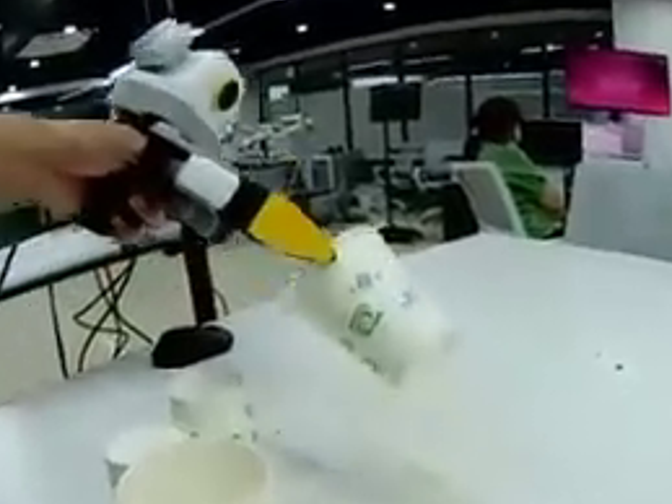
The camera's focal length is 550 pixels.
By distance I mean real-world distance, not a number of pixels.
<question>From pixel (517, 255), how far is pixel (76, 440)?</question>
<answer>Approx. 87.8 centimetres.</answer>
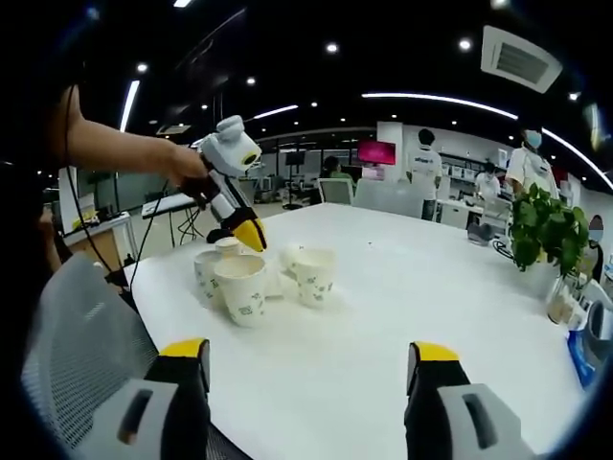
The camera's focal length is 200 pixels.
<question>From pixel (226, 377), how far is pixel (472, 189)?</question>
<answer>Approx. 517.6 centimetres.</answer>
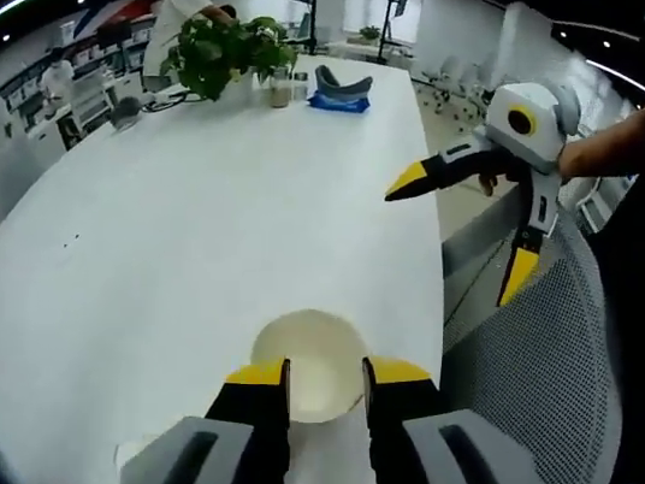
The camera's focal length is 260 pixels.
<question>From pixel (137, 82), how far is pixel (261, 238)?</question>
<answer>Approx. 314.0 centimetres.</answer>
